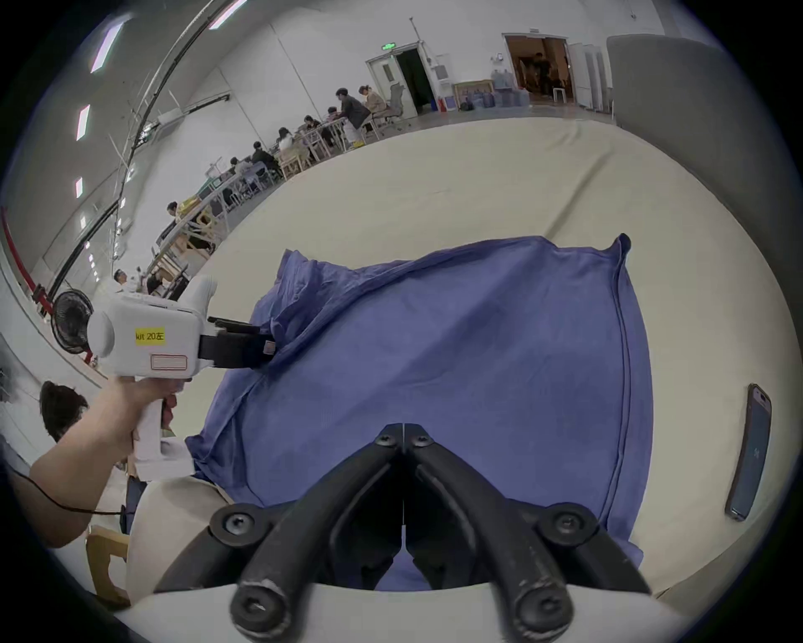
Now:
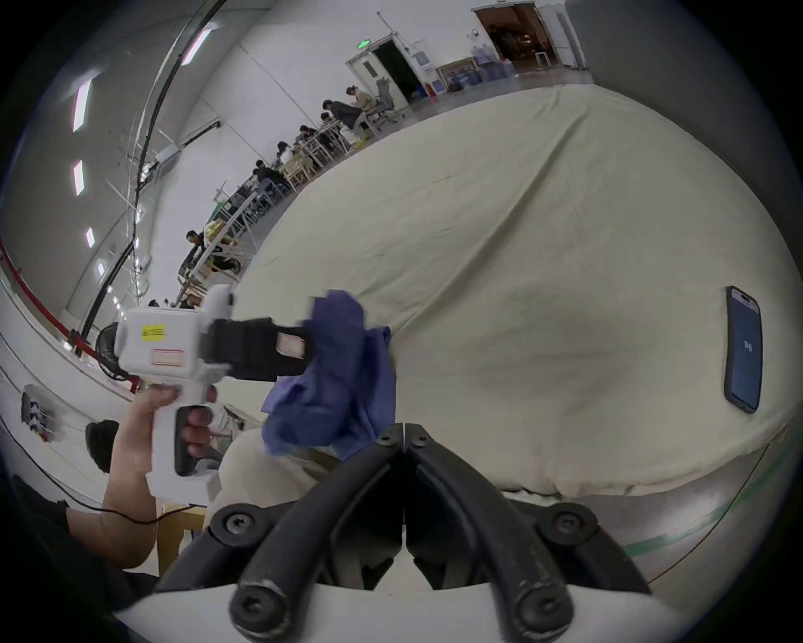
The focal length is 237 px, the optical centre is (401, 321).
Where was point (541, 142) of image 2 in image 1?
[562, 172]
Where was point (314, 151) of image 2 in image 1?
[313, 144]
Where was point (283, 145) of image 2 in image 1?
[285, 131]
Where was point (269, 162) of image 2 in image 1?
[267, 146]
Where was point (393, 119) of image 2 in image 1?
[398, 126]
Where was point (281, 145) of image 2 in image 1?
[283, 130]
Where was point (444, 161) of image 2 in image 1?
[445, 172]
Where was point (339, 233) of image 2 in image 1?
[307, 235]
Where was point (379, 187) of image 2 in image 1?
[365, 189]
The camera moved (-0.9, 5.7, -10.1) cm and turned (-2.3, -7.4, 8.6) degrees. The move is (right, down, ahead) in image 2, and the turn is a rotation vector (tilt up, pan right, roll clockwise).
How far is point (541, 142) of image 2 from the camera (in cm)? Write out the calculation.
Same point in image 1: (562, 172)
Lens distortion: too large to triangulate
Depth ≈ 41.0 cm
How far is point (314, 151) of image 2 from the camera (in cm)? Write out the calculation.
Same point in image 1: (313, 144)
Lens distortion: too large to triangulate
Depth ≈ 438.2 cm
